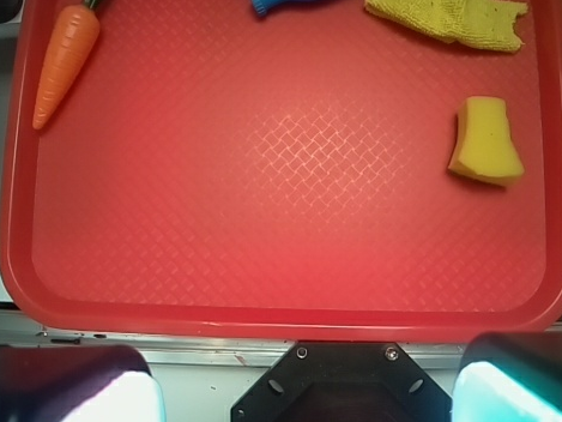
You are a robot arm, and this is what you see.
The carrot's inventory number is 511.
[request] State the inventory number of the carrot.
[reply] The carrot's inventory number is 511.
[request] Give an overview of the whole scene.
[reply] A red tray with raised, rounded edges is seen from above, with an orange carrot at the upper left and a yellow sponge-like block at the right. A yellow textured cloth and part of a blue item sit along the top edge. Dark gripper parts and bright pale-teal areas appear along the bottom of the photo.
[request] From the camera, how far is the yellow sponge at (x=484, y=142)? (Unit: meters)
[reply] It's about 0.274 m away.
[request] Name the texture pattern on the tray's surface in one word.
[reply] Basketweave
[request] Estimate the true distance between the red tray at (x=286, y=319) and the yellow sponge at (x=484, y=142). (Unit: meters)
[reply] My estimate is 0.188 m.
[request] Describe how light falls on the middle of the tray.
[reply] A soft, bright patch of glare.
